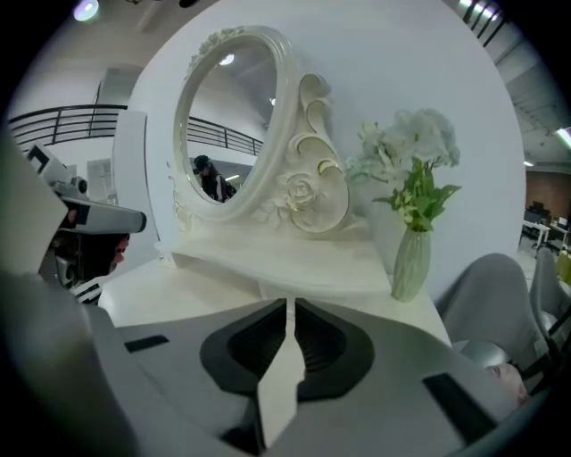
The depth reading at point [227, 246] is 300 millimetres.
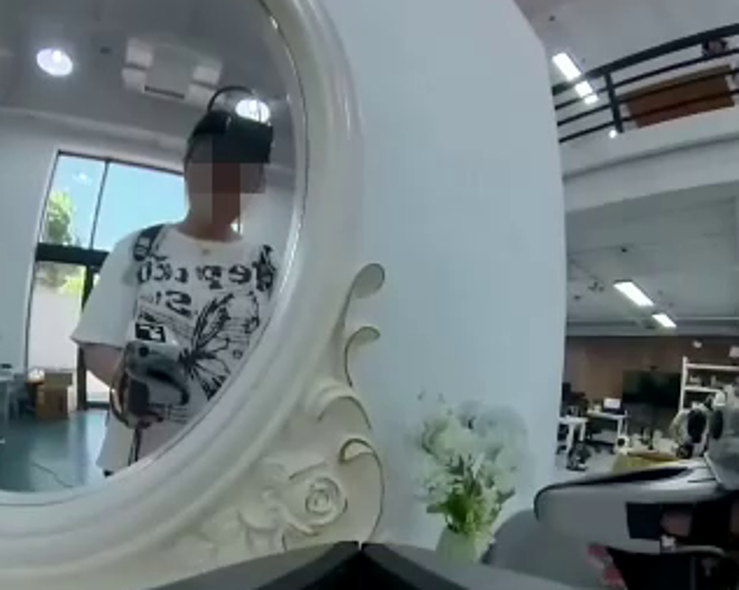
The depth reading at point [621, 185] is 2319 millimetres.
